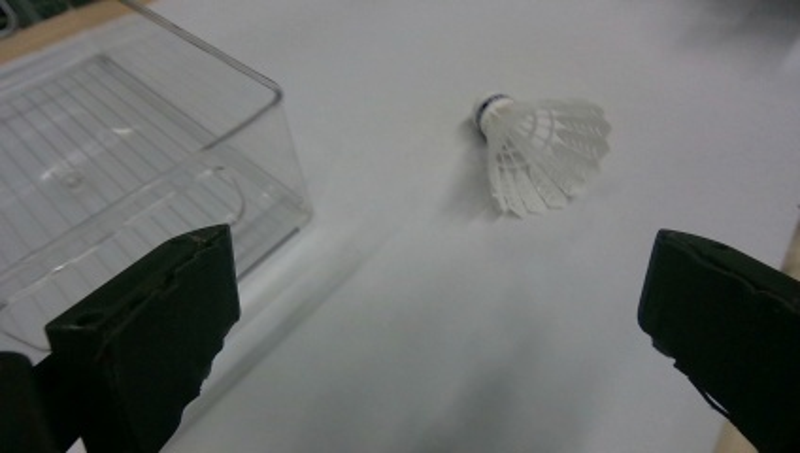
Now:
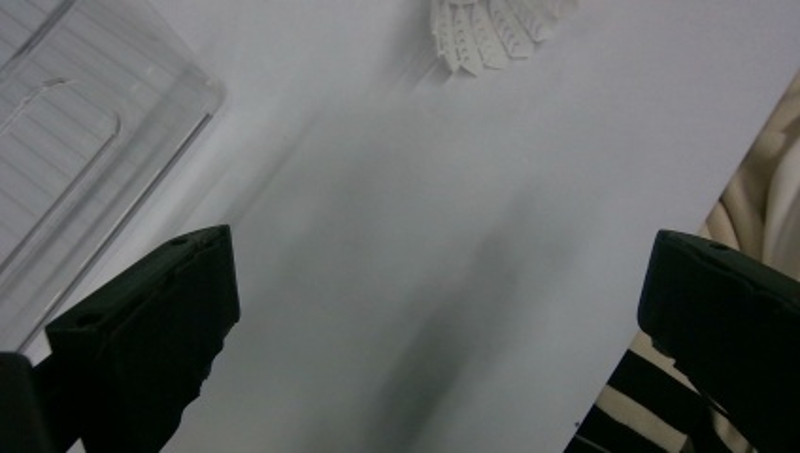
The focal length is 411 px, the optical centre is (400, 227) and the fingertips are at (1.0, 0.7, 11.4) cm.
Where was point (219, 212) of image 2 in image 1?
[293, 306]
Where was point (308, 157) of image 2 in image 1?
[376, 269]
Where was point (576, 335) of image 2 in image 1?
out of view
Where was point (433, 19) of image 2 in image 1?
[489, 171]
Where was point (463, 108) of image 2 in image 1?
[511, 241]
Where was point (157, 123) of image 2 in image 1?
[253, 230]
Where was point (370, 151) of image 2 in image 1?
[430, 269]
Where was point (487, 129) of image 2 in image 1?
[533, 258]
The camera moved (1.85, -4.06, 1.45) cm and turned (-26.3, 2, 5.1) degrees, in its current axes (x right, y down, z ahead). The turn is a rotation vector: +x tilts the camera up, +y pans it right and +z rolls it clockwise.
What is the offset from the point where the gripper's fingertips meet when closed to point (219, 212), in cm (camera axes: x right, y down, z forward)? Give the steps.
Same point in image 1: (293, 306)
Lens distortion: small
Without the rotation = (293, 306) rotated by (26.3, -2, -5.1) degrees = (275, 124)
Parallax in y = 124 - 212 = -88 px
Pixels from centre = 124 - 227 = -103 px
Depth = (focal length × move down - pixels from centre × move ahead) / parallax = (411 × (-4.06) - (-103) × 1.45) / (-88) = (-1668.66 - (-149.35)) / (-88) = -1519.31 / (-88) = 17.3 cm
Right of the camera = (x - centre x) × depth / focal length = (219 - 400) × 17.3 / 411 = -7.6 cm
Down from the camera = (y - centre y) × depth / focal length = (212 - 227) × 17.3 / 411 = -0.6 cm
Offset = (right, down, depth) - fingertips = (-7.6, -0.6, 17.3) - (1.0, 0.7, 11.4) = (-8.6, -1.3, 5.9) cm
If I closed now, would that point be between the fingertips? no
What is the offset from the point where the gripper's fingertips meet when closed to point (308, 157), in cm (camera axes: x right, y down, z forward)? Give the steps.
Same point in image 1: (376, 269)
Lens distortion: small
Without the rotation = (376, 269) rotated by (26.3, -2, -5.1) degrees = (355, 77)
Parallax in y = 77 - 157 = -80 px
Pixels from centre = 77 - 227 = -150 px
Depth = (focal length × move down - pixels from centre × move ahead) / parallax = (411 × (-4.06) - (-150) × 1.45) / (-80) = (-1668.66 - (-217.5)) / (-80) = -1451.16 / (-80) = 18.1 cm
Right of the camera = (x - centre x) × depth / focal length = (308 - 400) × 18.1 / 411 = -4.1 cm
Down from the camera = (y - centre y) × depth / focal length = (157 - 227) × 18.1 / 411 = -3.1 cm
Offset = (right, down, depth) - fingertips = (-4.1, -3.1, 18.1) - (1.0, 0.7, 11.4) = (-5.1, -3.8, 6.7) cm
If I closed now, would that point be between the fingertips? no
